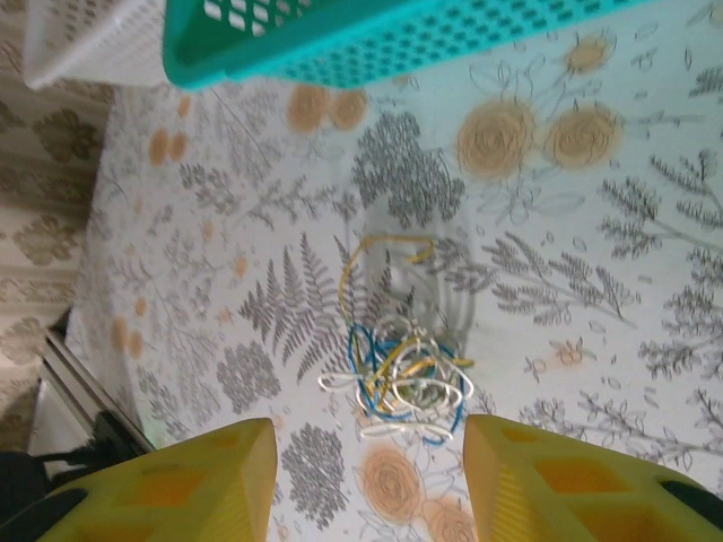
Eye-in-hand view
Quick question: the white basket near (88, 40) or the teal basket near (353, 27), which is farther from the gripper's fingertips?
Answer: the white basket
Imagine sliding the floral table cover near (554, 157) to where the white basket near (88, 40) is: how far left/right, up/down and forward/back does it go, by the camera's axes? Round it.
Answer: 11 inches to the left, 4 inches up, 4 inches forward
